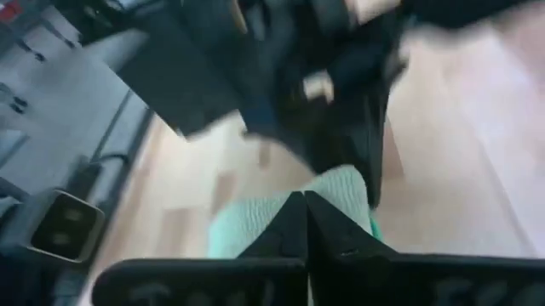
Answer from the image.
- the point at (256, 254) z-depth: 60 mm.
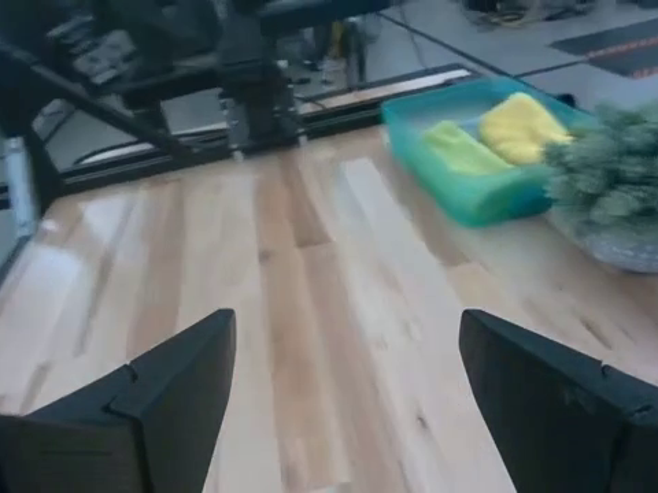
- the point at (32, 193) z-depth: 637 mm.
